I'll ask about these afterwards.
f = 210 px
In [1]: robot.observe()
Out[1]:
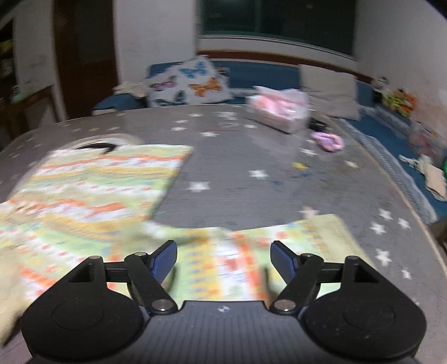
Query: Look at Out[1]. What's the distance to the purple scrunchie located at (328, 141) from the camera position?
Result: 0.348 m
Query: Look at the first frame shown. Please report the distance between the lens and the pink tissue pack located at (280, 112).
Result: 0.389 m
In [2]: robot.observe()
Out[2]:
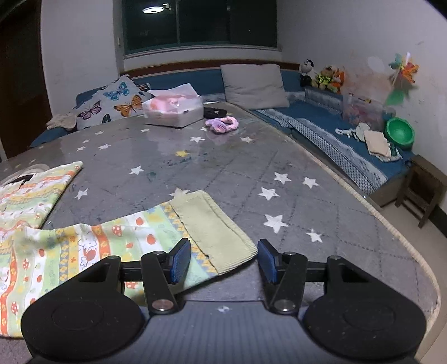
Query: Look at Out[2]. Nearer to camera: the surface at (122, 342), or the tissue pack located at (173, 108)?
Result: The surface at (122, 342)
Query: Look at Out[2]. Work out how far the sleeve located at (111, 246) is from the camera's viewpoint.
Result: 0.163 m
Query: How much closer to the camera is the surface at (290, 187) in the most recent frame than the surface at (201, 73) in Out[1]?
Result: 1.162 m
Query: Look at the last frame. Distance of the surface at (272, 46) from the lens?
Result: 2.351 m
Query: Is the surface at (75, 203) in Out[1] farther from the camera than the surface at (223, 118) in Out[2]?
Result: Nope
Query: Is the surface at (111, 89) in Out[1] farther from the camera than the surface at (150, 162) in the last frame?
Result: Yep
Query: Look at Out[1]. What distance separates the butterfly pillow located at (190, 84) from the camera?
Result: 1.370 m
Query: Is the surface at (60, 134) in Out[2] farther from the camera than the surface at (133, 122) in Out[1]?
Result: Yep
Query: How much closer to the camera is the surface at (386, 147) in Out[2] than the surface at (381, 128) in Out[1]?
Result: 0.438 m
